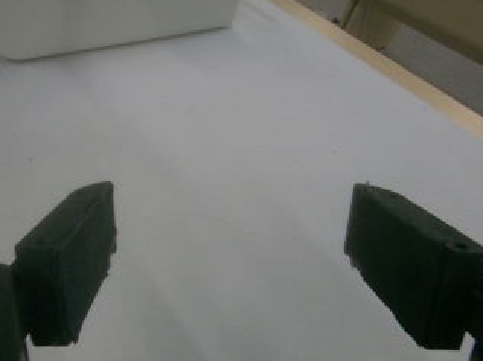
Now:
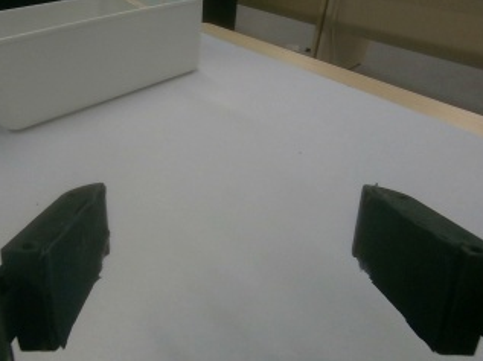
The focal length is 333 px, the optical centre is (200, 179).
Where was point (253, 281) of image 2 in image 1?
[263, 295]
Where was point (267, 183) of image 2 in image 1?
[291, 181]
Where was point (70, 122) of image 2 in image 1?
[79, 63]
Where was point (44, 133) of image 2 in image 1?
[47, 70]
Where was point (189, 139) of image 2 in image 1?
[211, 110]
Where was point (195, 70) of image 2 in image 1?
[227, 27]
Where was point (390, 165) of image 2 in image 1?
[425, 184]
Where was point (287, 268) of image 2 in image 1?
[301, 287]
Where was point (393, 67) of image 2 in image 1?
[418, 57]
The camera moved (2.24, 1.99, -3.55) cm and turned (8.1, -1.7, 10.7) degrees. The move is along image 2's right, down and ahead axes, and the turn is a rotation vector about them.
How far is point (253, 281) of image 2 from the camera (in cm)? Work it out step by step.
In image 1: (263, 295)
Lens distortion: small
Without the rotation = (263, 295) rotated by (-8.1, 1.7, -10.7) degrees = (304, 336)
Parallax in y = 336 − 281 = 55 px
Pixels from centre = 336 − 179 = 157 px
Depth = (focal length × move down − pixels from centre × move ahead) / parallax = (333 × 1.99 − 157 × (-3.55)) / 55 = (662.67 − (-557.35)) / 55 = 1220.02 / 55 = 22.2 cm
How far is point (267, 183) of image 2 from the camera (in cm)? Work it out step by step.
In image 1: (291, 181)
Lens distortion: small
Without the rotation = (291, 181) rotated by (-8.1, 1.7, -10.7) degrees = (306, 210)
Parallax in x = 306 − 267 = 39 px
Pixels from centre = 306 − 200 = 106 px
Depth = (focal length × move right − pixels from centre × move ahead) / parallax = (333 × 2.24 − 106 × (-3.55)) / 39 = (745.92 − (-376.3)) / 39 = 1122.22 / 39 = 28.8 cm
